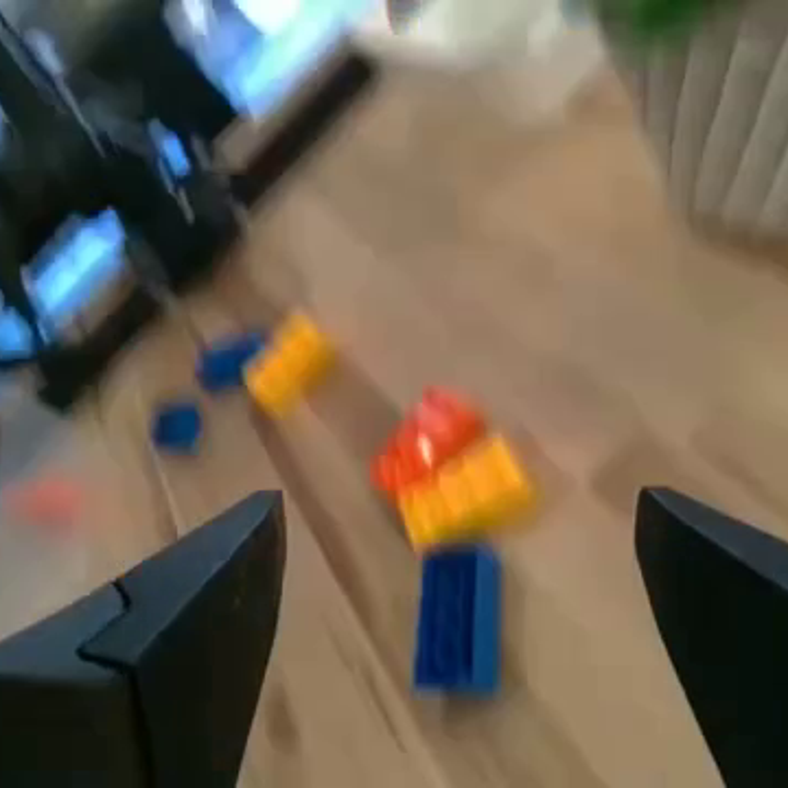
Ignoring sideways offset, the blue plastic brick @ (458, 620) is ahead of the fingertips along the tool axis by 16.6cm.
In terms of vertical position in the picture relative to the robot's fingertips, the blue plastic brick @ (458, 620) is further down.
